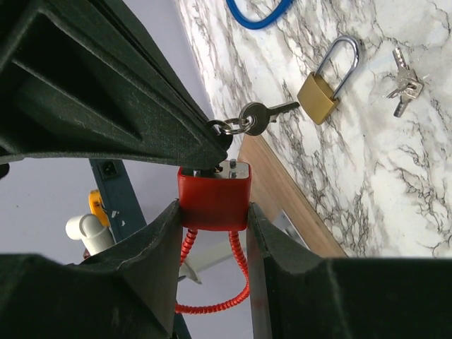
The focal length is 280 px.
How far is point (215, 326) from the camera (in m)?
0.740
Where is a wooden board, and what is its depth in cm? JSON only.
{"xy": [275, 192], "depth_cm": 55.3}
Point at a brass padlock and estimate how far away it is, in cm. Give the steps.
Pixel: (318, 99)
Edge pixels: (308, 115), (353, 37)
Apparent size = √((353 - 308)² + (115 - 37)²) = 90 px
Real size ≈ 11.4 cm
Distance from the camera = focal length × real size / apparent size = 280 × 11.4 / 90 = 35.5 cm
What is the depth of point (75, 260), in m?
0.631
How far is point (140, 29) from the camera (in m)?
0.114
